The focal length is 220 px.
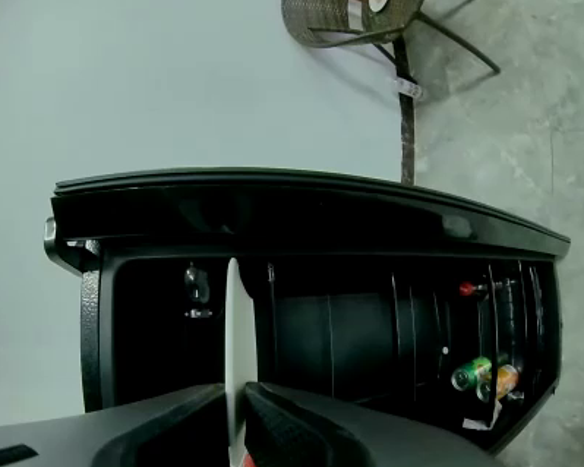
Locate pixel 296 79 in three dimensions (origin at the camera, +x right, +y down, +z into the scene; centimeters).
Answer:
(3.8, -59.7, 81.5)

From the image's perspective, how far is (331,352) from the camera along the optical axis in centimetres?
48.2

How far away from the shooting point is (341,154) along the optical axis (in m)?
0.88

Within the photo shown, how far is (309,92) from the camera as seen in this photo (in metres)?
0.83

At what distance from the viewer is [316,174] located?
0.17 metres

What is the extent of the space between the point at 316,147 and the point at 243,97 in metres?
0.32

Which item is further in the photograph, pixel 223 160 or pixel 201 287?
pixel 223 160

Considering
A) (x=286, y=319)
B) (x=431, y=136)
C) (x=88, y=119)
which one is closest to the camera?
(x=286, y=319)

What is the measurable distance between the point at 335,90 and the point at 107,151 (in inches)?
35.17

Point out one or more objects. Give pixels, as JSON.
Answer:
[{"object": "door shelves", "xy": [482, 376]}]

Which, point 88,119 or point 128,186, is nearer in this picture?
point 128,186

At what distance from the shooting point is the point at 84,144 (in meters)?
0.57

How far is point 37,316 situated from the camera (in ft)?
1.56

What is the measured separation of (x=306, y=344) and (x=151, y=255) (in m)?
0.41

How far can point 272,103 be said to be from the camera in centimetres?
78.5

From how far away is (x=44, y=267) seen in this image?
51.6 centimetres

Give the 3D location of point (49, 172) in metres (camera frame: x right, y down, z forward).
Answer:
(-0.864, -0.286, 0.523)

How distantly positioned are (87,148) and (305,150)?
79.3 cm
